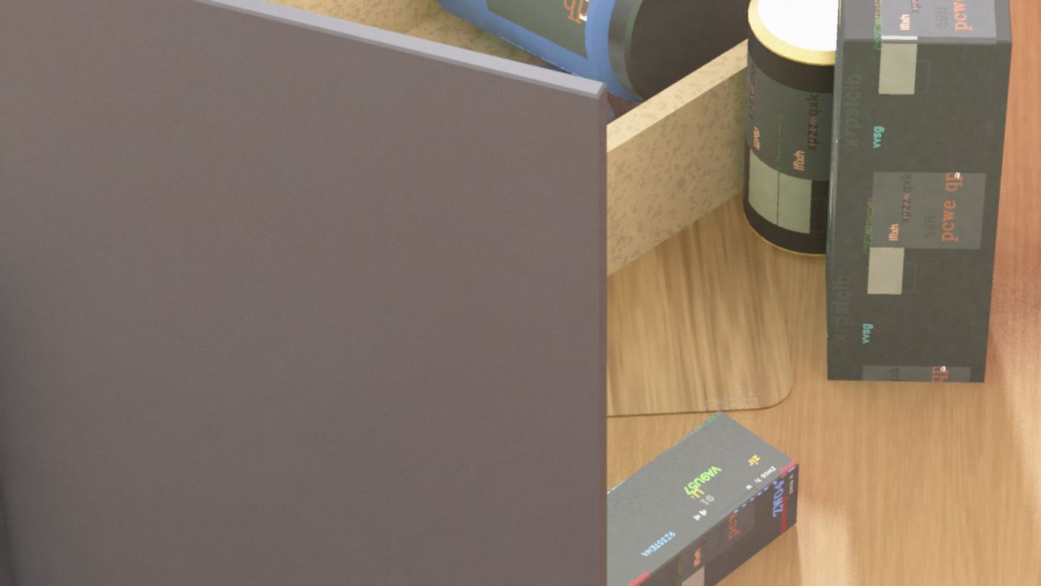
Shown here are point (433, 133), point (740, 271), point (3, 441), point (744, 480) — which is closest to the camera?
point (433, 133)

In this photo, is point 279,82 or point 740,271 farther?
point 740,271

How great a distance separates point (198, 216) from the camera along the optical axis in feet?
4.989

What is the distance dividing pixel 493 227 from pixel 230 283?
4.53 inches

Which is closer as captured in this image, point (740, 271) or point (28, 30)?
point (28, 30)

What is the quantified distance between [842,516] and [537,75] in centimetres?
51.2

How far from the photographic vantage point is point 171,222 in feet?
5.012

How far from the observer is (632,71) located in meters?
1.990

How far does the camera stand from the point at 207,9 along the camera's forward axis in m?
1.452

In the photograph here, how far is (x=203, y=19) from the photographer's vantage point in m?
1.456

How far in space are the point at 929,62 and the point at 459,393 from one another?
1.202 feet

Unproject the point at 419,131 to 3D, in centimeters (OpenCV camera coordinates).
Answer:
(-3.3, -5.3, 145.4)

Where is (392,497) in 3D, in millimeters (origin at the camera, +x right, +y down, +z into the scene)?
(-46, 73, 1581)

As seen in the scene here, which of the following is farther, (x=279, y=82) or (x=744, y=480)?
(x=744, y=480)

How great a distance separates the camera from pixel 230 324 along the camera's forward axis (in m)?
1.552

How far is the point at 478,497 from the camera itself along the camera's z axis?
1.564m

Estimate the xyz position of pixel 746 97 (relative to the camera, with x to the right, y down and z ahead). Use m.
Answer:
(0.101, -0.087, 1.976)

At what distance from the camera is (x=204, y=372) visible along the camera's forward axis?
1574 mm

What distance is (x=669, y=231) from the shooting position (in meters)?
2.010

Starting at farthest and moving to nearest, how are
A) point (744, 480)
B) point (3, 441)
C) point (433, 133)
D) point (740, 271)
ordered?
point (740, 271)
point (744, 480)
point (3, 441)
point (433, 133)

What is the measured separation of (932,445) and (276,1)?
0.371 m

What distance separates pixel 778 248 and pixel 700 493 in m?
0.190

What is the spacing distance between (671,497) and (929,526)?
0.386ft
